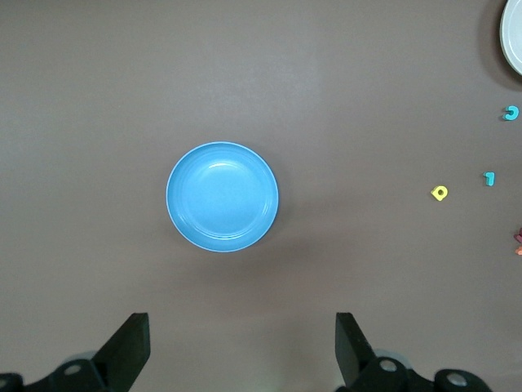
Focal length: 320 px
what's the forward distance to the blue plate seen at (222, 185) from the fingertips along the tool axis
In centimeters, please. 41.6 cm
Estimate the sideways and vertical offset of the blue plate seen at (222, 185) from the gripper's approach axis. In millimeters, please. left: 65 mm, then up: 51 mm
